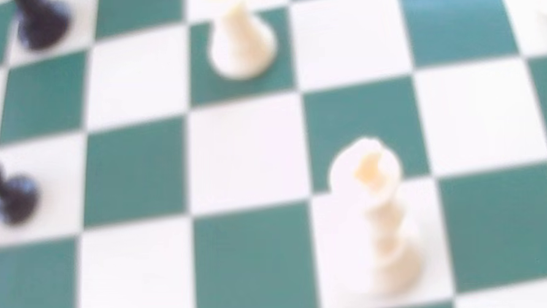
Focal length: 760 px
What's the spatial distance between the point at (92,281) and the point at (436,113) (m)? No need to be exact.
0.12
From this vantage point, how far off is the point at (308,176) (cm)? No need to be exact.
23
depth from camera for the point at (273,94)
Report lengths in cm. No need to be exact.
24
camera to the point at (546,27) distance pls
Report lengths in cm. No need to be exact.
24
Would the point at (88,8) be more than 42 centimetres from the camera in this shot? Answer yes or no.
No
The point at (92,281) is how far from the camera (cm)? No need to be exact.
22
